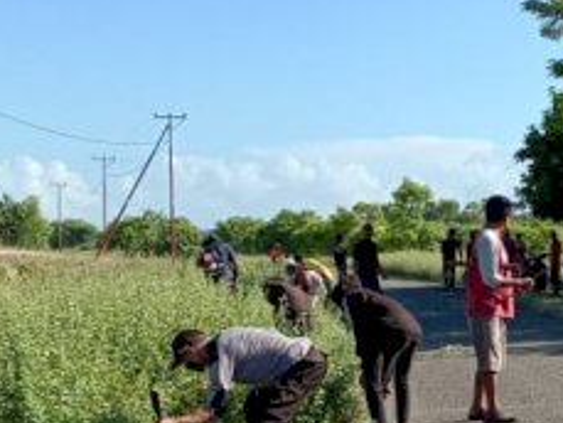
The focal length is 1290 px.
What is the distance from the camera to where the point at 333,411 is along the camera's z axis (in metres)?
9.74

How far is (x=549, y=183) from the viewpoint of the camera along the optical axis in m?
34.6

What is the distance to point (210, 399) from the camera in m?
7.35

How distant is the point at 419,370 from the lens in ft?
46.7

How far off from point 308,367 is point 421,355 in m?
8.38

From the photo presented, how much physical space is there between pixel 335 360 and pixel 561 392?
2566mm

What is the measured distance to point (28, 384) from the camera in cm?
826

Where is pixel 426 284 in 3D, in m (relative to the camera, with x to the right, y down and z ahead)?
(4.99, 2.49, 44.44)

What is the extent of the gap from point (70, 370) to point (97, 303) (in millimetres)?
3262

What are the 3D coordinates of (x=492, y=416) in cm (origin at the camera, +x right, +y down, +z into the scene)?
(164, 160, 995)

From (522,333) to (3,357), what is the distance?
468 inches

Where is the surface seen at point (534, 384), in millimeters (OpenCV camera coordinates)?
(2431, 1670, 12244)

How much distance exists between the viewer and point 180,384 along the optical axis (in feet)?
31.1

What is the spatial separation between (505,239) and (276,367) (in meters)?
3.12

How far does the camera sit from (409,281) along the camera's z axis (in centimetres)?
4799

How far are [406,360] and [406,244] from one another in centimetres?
6674

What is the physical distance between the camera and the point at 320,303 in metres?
14.8

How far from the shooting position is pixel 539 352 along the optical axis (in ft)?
51.4
